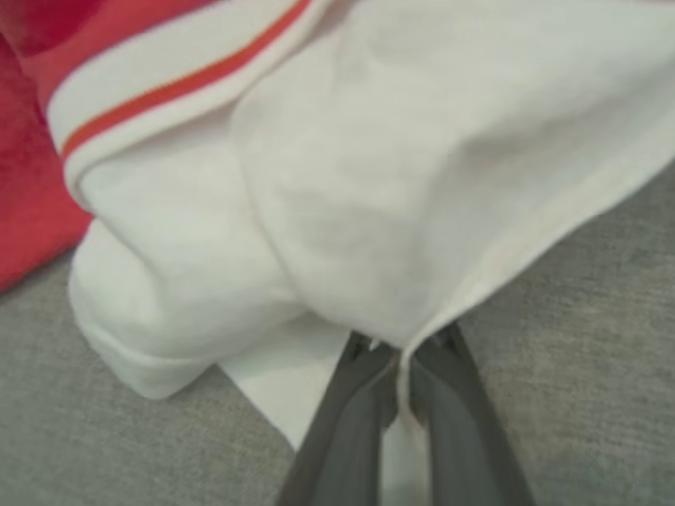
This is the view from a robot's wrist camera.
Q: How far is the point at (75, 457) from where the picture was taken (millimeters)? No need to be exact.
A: Around 124 mm.
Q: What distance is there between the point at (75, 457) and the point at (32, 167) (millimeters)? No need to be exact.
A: Around 79 mm.
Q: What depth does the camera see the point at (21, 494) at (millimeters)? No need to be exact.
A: Around 128 mm.
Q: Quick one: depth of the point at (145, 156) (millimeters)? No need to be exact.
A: Around 93 mm.
